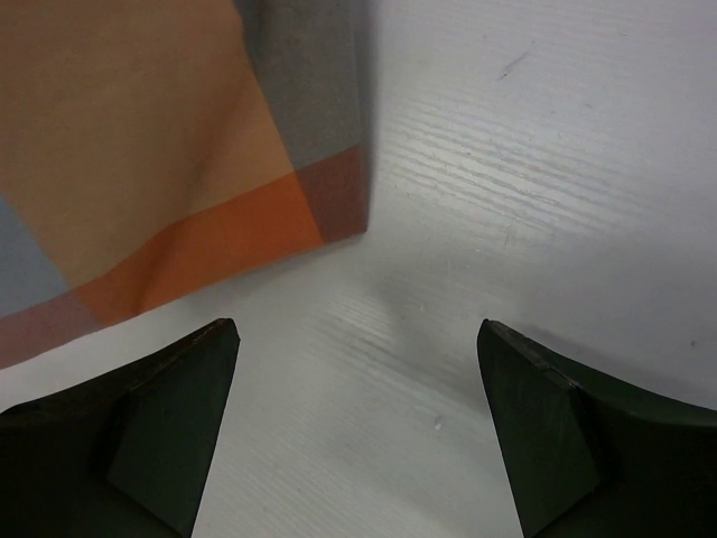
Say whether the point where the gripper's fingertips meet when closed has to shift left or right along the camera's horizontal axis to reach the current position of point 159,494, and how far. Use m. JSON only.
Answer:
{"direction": "left", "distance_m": 0.042}

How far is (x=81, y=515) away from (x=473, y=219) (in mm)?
151

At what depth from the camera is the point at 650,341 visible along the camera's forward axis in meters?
0.15

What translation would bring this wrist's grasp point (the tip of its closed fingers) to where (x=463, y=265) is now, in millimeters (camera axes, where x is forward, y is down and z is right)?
(28, -22, 44)

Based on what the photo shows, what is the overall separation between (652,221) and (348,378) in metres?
0.14

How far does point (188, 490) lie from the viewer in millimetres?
110

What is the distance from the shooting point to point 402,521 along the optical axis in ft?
0.64

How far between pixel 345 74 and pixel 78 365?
0.26 m

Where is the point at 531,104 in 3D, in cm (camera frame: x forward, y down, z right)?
(16.3, -6.1, 6.6)

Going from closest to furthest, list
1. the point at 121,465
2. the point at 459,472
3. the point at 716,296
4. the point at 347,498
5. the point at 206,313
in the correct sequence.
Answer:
the point at 121,465
the point at 716,296
the point at 459,472
the point at 347,498
the point at 206,313

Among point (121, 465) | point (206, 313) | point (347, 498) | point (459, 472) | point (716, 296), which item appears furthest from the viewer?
point (206, 313)

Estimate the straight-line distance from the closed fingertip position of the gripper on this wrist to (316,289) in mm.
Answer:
61

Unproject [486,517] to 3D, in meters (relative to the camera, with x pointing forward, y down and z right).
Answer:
(0.178, 0.102, 0.054)

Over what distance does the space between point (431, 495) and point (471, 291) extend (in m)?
0.09

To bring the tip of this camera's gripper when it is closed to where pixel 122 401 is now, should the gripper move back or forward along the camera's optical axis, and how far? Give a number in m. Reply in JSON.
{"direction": "back", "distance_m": 0.068}

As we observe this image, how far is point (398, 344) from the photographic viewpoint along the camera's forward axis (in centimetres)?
19.1

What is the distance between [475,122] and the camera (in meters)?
0.17

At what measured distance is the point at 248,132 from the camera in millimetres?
193

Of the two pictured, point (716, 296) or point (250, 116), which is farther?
point (250, 116)

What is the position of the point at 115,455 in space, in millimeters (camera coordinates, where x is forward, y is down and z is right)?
(78, 33, -42)

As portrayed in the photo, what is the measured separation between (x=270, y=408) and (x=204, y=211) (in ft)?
0.34

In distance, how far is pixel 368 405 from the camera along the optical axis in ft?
0.65

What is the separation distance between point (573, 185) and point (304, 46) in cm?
12.2

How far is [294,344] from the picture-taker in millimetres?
215

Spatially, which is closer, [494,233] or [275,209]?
[494,233]

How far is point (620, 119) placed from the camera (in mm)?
151

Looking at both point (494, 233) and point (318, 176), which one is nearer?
point (494, 233)
